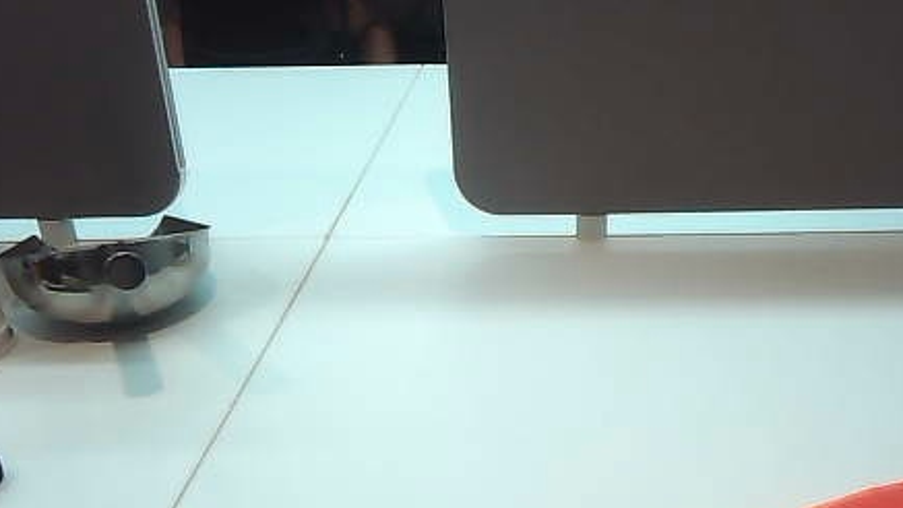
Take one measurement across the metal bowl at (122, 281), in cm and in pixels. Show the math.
Actual span ≈ 5.0 cm
Edge pixels: (101, 242), (114, 323)
Span in the image = sqrt((114 - 101)^2 + (323 - 242)^2) = 82 px
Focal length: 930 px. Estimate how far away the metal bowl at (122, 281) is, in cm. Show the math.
Depth = focal length * actual span / span in the image = 930 * 5.0 / 82 = 56.7 cm
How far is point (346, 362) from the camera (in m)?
0.536
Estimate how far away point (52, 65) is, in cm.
64.2
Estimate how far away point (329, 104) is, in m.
1.167
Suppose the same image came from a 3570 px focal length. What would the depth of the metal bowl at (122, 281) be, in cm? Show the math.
Depth = focal length * actual span / span in the image = 3570 * 5.0 / 82 = 217.7 cm
